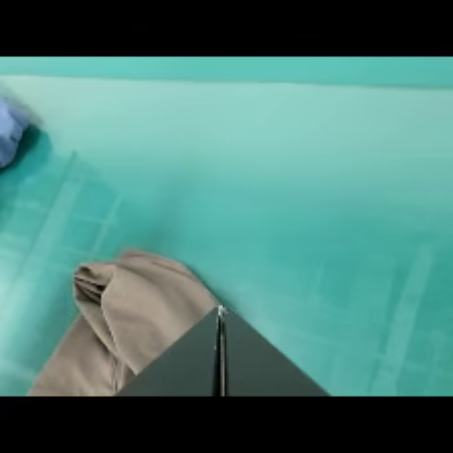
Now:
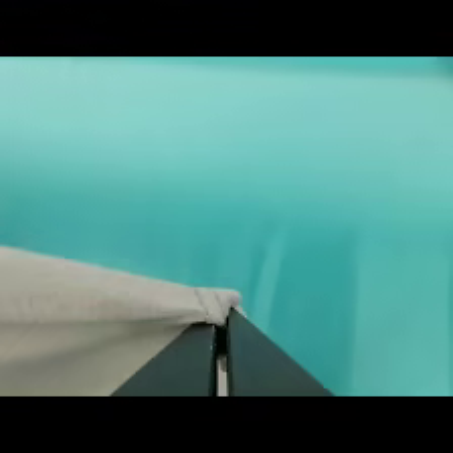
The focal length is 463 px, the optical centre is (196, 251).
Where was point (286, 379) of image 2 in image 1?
on the gripper
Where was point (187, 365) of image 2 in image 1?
on the gripper
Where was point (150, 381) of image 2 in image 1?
on the gripper
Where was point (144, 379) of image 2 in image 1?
on the gripper
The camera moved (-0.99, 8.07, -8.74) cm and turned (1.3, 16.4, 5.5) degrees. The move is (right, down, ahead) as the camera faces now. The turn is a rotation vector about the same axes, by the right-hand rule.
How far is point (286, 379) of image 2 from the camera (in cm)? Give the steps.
In image 1: it moves with the camera, so can't triangulate
Depth by eye ≈ 11.3 cm
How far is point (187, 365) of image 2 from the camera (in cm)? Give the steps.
In image 1: it moves with the camera, so can't triangulate
Depth by eye ≈ 11.9 cm
